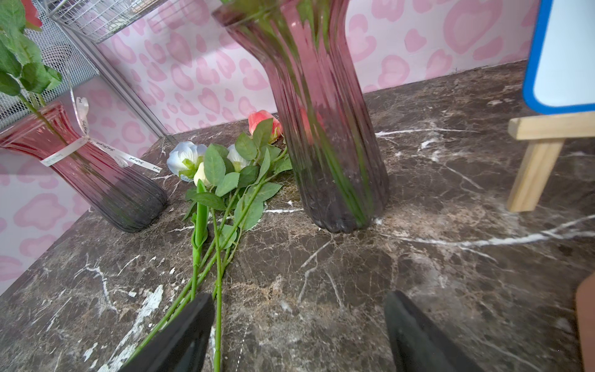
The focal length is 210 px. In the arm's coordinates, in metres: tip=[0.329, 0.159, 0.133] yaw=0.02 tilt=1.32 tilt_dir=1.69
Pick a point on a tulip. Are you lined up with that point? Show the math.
Tulip: at (257, 117)
Spot straight below the gripper: (349, 363)
Error right in the picture ≈ -0.099 m
Error up in the picture ≈ 0.352 m
Picture right, in the arm's axes = (cos(yaw), sin(yaw)) = (cos(0.02), sin(0.02)) = (1.000, 0.020)
Picture up, in the arm's axes = (-sin(yaw), cos(yaw)) = (-0.020, 1.000)
Move = error right · picture right + error up · picture up = -0.099 · (1.000, 0.020) + 0.352 · (-0.020, 1.000) = (-0.106, 0.350) m
Target = tip + move = (0.329, 0.159) + (-0.106, 0.350) = (0.223, 0.509) m
Distance to move = √((-0.106)² + 0.350²) = 0.366 m
Lined up (within 0.02 m)? 0.366 ≥ 0.02, so no
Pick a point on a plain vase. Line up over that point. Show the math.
Plain vase: at (292, 33)
Spot straight below the gripper: (349, 363)
Error right in the picture ≈ 0.027 m, ignoring height (the point only appears left of the landing spot because of the viewpoint)
Error up in the picture ≈ 0.117 m
Picture right, in the arm's axes = (cos(yaw), sin(yaw)) = (cos(0.02), sin(0.02)) = (1.000, 0.020)
Picture up, in the arm's axes = (-sin(yaw), cos(yaw)) = (-0.020, 1.000)
Move = error right · picture right + error up · picture up = 0.027 · (1.000, 0.020) + 0.117 · (-0.020, 1.000) = (0.025, 0.118) m
Target = tip + move = (0.329, 0.159) + (0.025, 0.118) = (0.354, 0.277) m
Distance to move = √(0.025² + 0.118²) = 0.121 m
Lined up before the move (within 0.02 m)? 0.121 ≥ 0.02, so no
